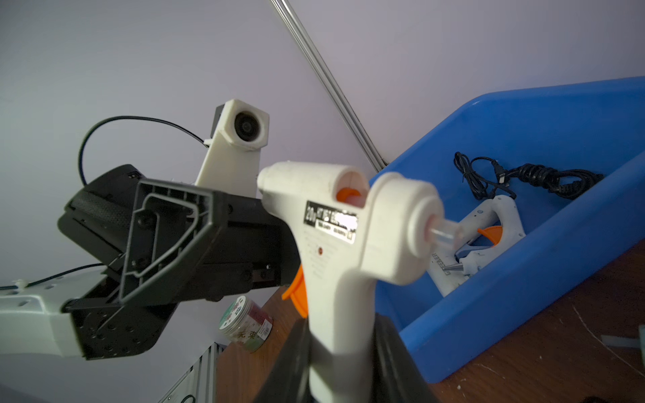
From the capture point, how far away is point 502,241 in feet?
0.929

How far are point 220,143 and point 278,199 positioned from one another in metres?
0.120

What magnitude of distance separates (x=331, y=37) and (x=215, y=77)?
1.058ft

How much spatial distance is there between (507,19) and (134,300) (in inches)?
20.14

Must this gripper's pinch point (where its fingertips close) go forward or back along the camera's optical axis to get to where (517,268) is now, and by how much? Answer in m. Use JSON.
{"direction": "forward", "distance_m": 0.080}

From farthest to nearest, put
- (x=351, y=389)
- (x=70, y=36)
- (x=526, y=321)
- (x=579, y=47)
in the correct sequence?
1. (x=70, y=36)
2. (x=579, y=47)
3. (x=526, y=321)
4. (x=351, y=389)

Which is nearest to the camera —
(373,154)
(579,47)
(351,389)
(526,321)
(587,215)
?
(351,389)

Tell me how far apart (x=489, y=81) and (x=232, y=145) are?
0.449 metres

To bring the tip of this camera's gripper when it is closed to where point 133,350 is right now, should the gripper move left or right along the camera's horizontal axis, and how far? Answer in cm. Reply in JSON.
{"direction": "left", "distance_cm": 20.6}

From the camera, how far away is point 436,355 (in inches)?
8.53

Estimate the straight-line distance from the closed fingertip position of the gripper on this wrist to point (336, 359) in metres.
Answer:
0.032

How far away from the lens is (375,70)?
1.863 feet

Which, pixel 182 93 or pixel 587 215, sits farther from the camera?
pixel 182 93

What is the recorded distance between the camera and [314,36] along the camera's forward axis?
64.8 cm

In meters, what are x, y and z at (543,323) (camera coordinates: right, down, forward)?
(0.223, 0.120, 0.239)

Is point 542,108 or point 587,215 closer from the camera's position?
point 587,215

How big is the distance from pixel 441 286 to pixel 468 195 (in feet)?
0.731

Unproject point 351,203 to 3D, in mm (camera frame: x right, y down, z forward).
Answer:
(5, 0, 63)

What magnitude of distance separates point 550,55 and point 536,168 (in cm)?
15.1

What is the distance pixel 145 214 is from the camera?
134mm

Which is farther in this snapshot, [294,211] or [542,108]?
[542,108]

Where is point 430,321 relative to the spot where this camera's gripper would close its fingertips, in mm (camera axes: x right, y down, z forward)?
(74, 39, 89)

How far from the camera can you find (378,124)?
70.2 centimetres

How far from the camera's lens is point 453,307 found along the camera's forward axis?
0.591ft

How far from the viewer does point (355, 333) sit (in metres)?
0.065

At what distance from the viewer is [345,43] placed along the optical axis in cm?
58.1

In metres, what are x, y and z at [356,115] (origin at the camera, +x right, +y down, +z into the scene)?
(0.079, -0.271, 0.751)
